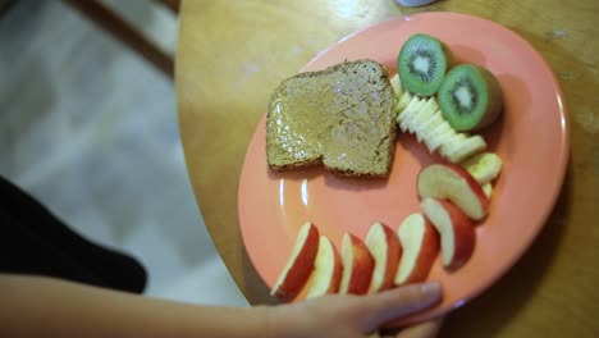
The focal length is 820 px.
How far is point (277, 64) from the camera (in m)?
0.743
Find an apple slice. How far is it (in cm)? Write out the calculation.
Location: (297, 264)
Endpoints: (282, 298), (314, 225)
Apparent size = sqrt((314 - 282)**2 + (298 - 225)**2) = 80 px
True size ~ 6.0 cm
Depth = focal length * true size / apparent size = 820 * 6.0 / 80 = 61.5 cm
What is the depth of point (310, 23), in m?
0.739
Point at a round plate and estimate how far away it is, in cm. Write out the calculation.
Location: (397, 192)
Endpoints: (243, 233), (563, 105)
Apparent size = sqrt((563 - 243)**2 + (233 - 105)**2) = 345 px
True size ~ 26.1 cm
Depth = focal length * true size / apparent size = 820 * 26.1 / 345 = 62.0 cm
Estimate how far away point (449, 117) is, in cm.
61.6
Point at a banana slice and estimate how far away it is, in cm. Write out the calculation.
Location: (484, 167)
Endpoints: (463, 167), (501, 167)
Apparent size = 501 - 463 = 38 px
True size ~ 2.7 cm
Depth = focal length * true size / apparent size = 820 * 2.7 / 38 = 58.3 cm
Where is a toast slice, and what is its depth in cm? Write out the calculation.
Location: (334, 120)
Endpoints: (266, 132), (394, 110)
Apparent size = sqrt((394 - 266)**2 + (132 - 110)**2) = 130 px
True size ~ 10.6 cm
Depth = focal length * true size / apparent size = 820 * 10.6 / 130 = 66.9 cm
